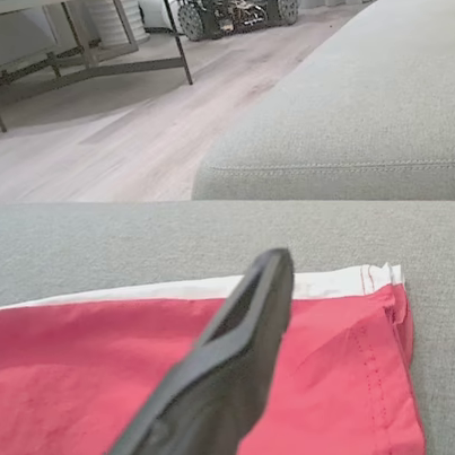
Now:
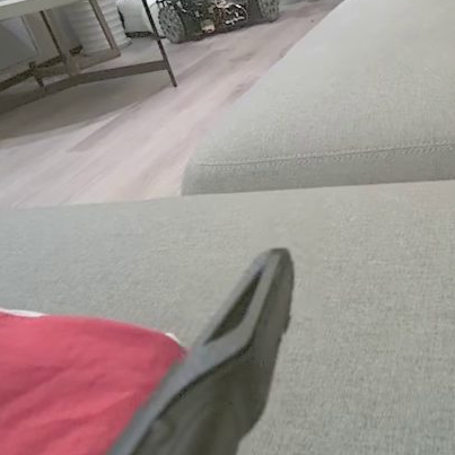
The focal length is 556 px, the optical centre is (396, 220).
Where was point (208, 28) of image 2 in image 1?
[227, 28]
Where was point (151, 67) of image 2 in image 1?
[168, 63]
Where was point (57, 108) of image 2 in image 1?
[72, 100]
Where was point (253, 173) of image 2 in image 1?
[266, 180]
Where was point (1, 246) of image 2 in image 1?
[7, 243]
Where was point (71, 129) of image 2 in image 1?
[85, 121]
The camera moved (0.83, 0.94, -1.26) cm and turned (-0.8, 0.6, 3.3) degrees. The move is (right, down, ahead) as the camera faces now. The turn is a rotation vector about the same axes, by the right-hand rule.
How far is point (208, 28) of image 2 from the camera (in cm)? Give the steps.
In image 1: (227, 28)
Lens distortion: small
With the camera's turn undone = (227, 28) rotated by (0.8, -0.6, -3.3) degrees = (209, 29)
Shift in x = 209 - 208 = 1 px, too small to triangulate
Estimated depth ≈ 321.2 cm
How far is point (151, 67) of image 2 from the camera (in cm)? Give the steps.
In image 1: (168, 63)
Lens distortion: small
With the camera's turn undone = (168, 63) rotated by (0.8, -0.6, -3.3) degrees = (151, 68)
Shift in y = 68 - 67 = 1 px, too small to triangulate
Estimated depth ≈ 242.9 cm
